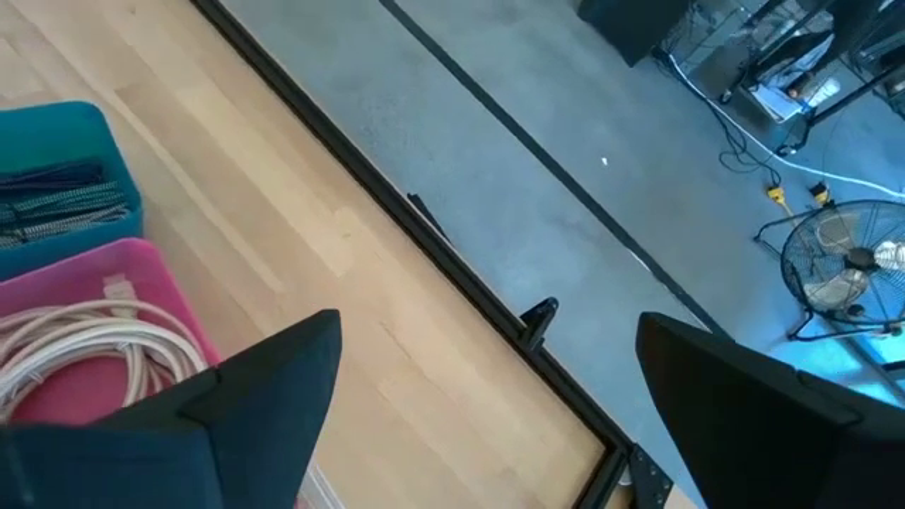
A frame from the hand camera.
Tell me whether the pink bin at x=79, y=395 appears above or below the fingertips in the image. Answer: below
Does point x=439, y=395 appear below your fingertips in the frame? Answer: yes
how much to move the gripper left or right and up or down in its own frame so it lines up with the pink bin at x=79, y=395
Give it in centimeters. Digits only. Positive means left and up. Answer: +30.5, -17.7
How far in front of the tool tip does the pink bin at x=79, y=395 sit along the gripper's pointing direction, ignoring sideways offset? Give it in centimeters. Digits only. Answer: 20.1
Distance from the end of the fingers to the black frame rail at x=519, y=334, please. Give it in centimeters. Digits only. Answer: 43.3
